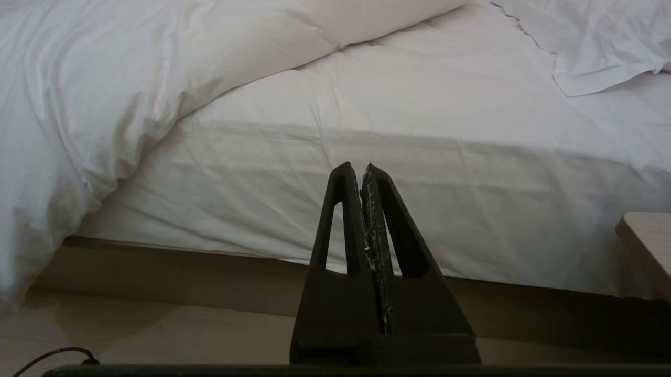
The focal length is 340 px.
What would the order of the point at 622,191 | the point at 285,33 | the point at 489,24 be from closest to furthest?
1. the point at 622,191
2. the point at 285,33
3. the point at 489,24

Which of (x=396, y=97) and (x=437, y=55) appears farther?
(x=437, y=55)

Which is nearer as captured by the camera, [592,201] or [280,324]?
[592,201]

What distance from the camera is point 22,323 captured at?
81.7cm

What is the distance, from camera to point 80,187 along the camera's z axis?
446 millimetres

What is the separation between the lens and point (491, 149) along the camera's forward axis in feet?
1.320

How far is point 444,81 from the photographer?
1.611 ft

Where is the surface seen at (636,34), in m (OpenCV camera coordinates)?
(0.384, -0.197, 0.428)

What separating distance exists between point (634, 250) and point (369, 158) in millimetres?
315

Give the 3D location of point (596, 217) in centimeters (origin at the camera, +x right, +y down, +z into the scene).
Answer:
(33.6, 3.7, 43.1)

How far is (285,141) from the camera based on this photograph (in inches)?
17.50

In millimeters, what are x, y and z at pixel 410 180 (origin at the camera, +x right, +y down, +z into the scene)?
(95, -10, 433)

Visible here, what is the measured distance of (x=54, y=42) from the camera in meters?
0.455

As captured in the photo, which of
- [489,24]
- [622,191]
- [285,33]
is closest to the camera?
[622,191]

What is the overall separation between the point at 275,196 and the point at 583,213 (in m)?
0.408

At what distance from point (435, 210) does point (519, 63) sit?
0.289 metres

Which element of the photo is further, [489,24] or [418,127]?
[489,24]

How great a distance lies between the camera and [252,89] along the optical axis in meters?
0.474

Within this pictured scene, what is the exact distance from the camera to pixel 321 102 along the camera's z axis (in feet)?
1.497

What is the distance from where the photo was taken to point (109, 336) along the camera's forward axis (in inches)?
31.27

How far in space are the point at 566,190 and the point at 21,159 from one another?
68.5cm

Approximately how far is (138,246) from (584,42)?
77.9cm

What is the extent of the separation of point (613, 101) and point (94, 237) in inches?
31.98
